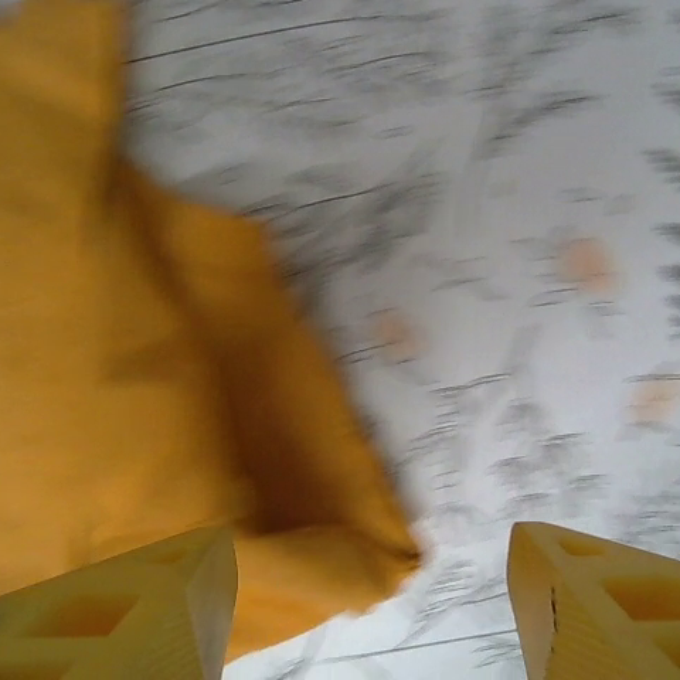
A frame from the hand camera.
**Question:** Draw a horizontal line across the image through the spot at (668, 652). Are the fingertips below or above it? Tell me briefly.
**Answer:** The fingertips appear above the spot at (668, 652) in the image.

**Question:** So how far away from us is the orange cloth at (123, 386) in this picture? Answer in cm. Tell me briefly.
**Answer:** Roughly 14.3 centimetres from the viewpoint.

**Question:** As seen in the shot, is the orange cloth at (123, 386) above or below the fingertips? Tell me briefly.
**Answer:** In the shot, the orange cloth at (123, 386) is above the fingertips.

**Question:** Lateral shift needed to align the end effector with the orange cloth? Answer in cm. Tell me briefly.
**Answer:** My estimate is 6.4 centimetres left.

